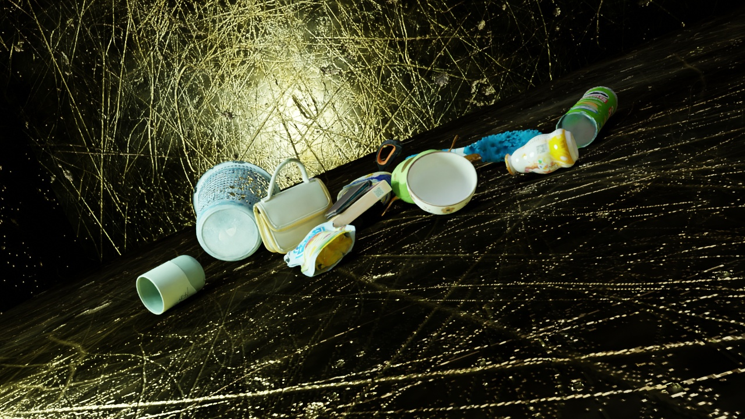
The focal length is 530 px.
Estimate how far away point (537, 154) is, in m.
0.829
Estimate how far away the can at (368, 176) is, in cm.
120.5
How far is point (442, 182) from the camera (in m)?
0.849
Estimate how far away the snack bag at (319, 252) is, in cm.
90.8
